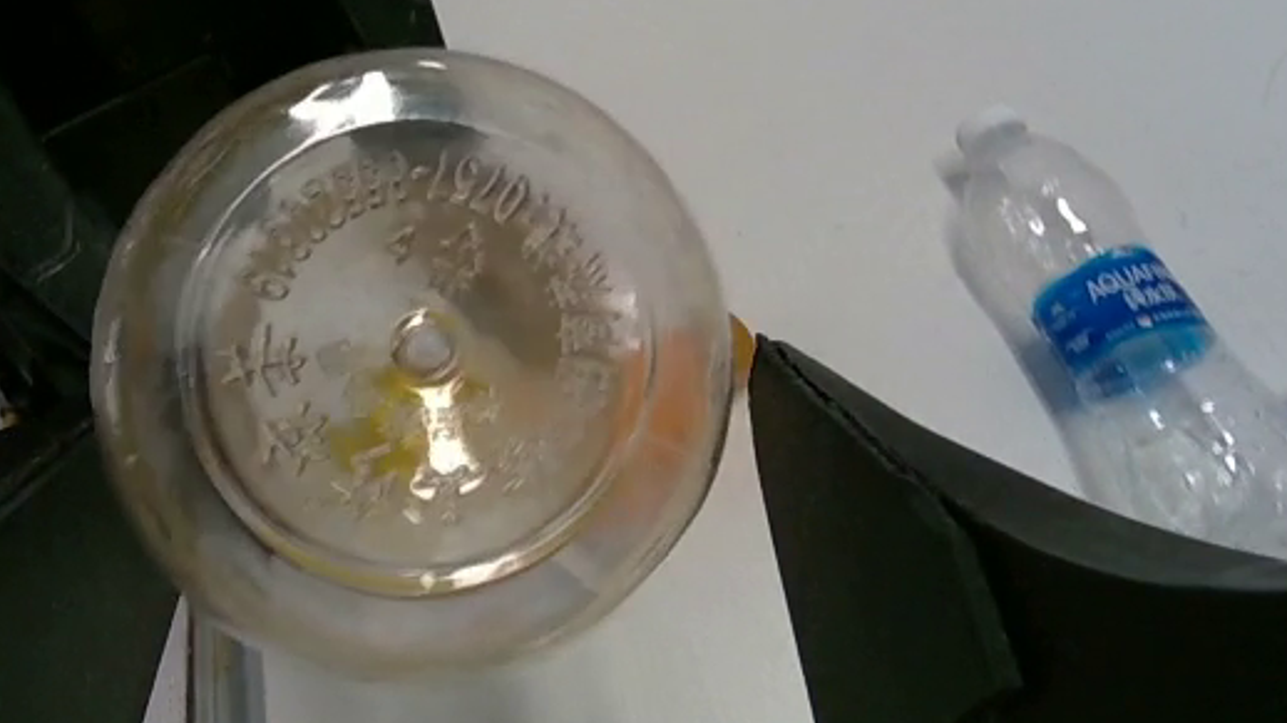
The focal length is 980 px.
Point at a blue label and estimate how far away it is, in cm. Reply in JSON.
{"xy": [1121, 294], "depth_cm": 39.8}
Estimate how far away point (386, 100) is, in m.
0.122
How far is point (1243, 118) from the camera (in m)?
0.494
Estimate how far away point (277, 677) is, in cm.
46.3
